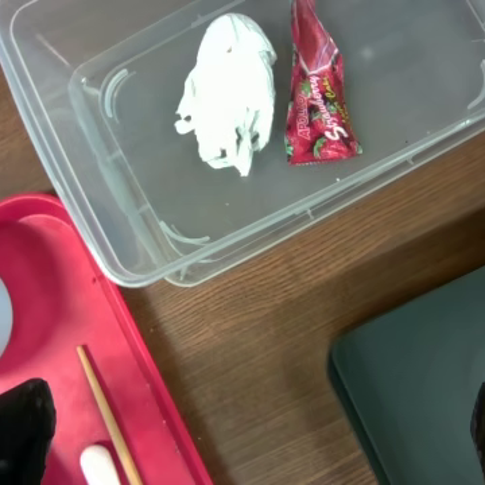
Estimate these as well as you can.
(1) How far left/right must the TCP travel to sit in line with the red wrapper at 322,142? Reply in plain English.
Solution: About 4.1 centimeters right.
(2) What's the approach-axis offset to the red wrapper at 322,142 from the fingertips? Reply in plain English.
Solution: Looks like 24.0 centimeters.
